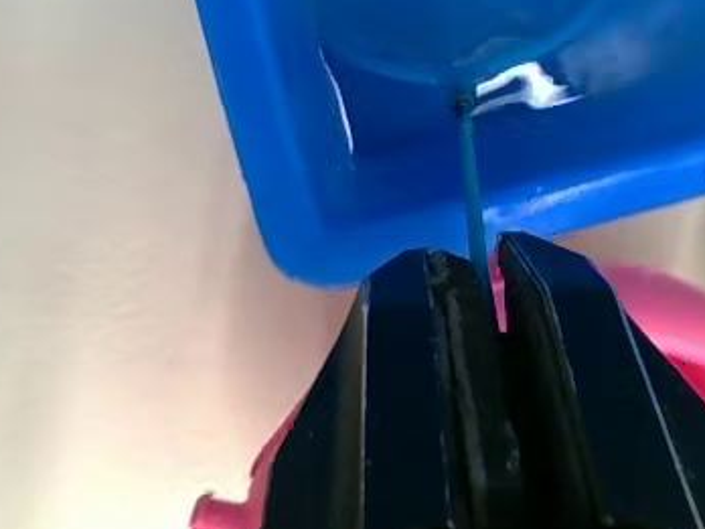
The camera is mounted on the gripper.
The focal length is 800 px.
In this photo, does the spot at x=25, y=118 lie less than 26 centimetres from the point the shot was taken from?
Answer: yes
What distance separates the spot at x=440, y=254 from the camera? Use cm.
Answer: Estimated at 8.6 centimetres.
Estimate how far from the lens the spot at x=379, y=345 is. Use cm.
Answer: Estimated at 7.0 centimetres.
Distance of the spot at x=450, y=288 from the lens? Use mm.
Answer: 79 millimetres, roughly.
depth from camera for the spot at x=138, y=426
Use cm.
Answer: It's about 23.1 centimetres away.
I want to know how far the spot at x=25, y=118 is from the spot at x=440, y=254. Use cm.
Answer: About 15.3 centimetres apart.
